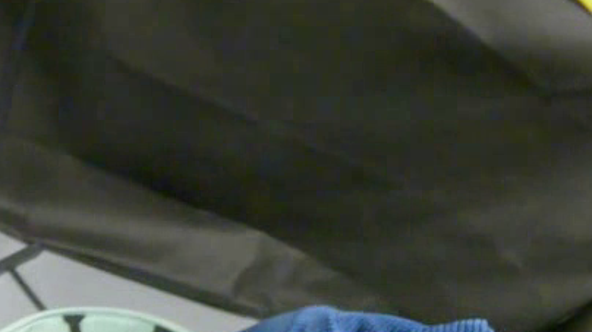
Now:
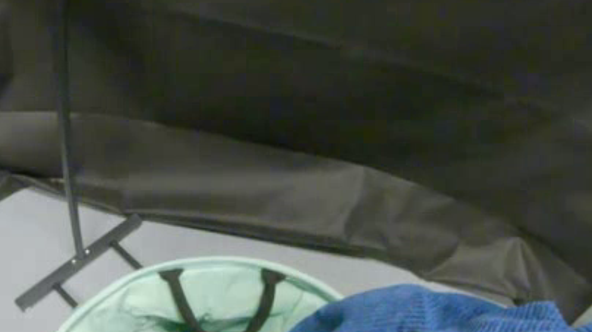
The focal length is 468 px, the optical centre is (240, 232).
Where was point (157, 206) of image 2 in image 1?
[59, 239]
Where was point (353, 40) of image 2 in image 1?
[275, 117]
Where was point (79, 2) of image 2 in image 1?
[33, 30]
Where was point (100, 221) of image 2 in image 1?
[2, 244]
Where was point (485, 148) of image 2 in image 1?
[375, 230]
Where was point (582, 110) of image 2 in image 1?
[474, 207]
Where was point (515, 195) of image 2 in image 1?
[395, 275]
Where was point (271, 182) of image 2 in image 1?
[168, 232]
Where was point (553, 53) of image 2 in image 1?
[458, 155]
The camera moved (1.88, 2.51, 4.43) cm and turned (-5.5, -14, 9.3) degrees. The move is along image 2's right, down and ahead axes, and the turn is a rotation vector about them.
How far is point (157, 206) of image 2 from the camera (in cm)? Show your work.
Match in image 1: (59, 239)
Lens distortion: too large to triangulate
Estimated depth ≈ 95.7 cm
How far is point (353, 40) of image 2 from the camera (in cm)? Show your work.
Match in image 1: (275, 117)
Lens distortion: too large to triangulate
Estimated depth ≈ 59.6 cm
